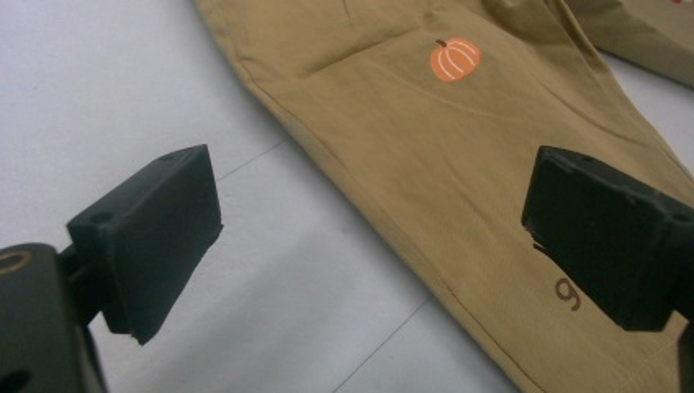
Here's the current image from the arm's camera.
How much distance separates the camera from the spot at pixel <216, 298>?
12.9 centimetres.
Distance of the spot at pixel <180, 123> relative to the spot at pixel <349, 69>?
8.9 centimetres.
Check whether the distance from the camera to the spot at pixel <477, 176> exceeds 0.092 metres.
Yes.
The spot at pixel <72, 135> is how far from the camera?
15.4 centimetres.
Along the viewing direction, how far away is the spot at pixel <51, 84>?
16.5 centimetres.
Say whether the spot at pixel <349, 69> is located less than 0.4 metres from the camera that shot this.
Yes.
